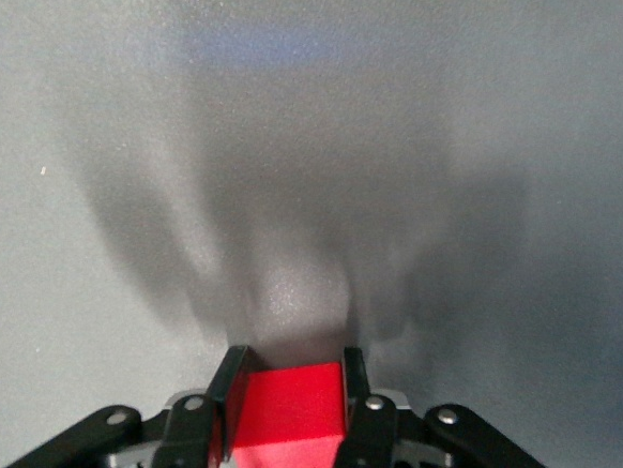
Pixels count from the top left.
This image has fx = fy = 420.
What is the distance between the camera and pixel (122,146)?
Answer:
~124 mm
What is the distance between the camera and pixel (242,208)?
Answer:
~133 mm
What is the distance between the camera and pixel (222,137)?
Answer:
~125 mm
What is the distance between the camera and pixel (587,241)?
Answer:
~142 mm
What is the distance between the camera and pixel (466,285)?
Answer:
~146 mm
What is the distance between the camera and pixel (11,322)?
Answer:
~143 mm
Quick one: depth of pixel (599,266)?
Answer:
~145 mm
